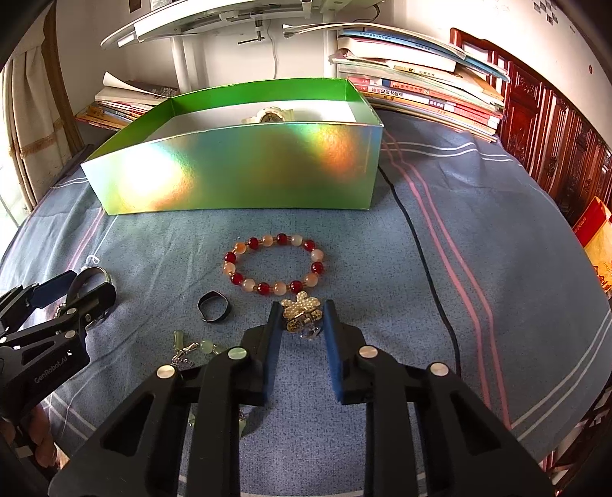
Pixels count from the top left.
Looking through the camera, the surface at (277,317) is about 111 mm away.
Looking through the camera, the surface at (264,293) is about 138 mm away.
Looking through the camera, the surface at (163,206) is about 189 mm away.
Looking through the camera, the surface at (284,300) is about 129 mm away.
Looking through the camera, the surface at (270,303) is about 137 mm away.
Looking through the camera, the surface at (198,191) is about 176 mm away.
